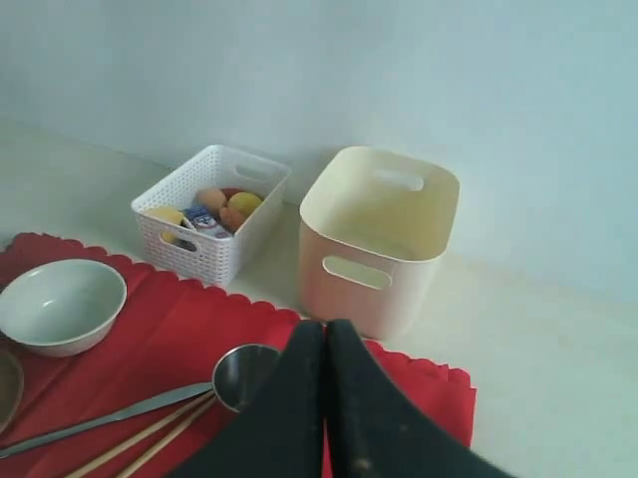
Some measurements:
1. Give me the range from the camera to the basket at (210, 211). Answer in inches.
The distance between the camera and the basket at (210, 211) comes out to 29.8 inches.
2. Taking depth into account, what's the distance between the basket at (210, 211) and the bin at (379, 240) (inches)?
The basket at (210, 211) and the bin at (379, 240) sit about 10.5 inches from each other.
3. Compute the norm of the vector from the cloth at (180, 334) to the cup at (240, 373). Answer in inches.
Measured in 3D, the distance from the cloth at (180, 334) to the cup at (240, 373) is 4.8 inches.
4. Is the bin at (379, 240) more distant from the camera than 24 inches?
Yep.
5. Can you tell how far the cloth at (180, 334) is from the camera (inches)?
The photo places the cloth at (180, 334) at a depth of 22.8 inches.
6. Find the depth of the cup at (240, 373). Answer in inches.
In this image, the depth of the cup at (240, 373) is roughly 19.4 inches.
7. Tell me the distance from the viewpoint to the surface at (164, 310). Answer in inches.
From the viewpoint of this photo, the surface at (164, 310) is 23.8 inches away.
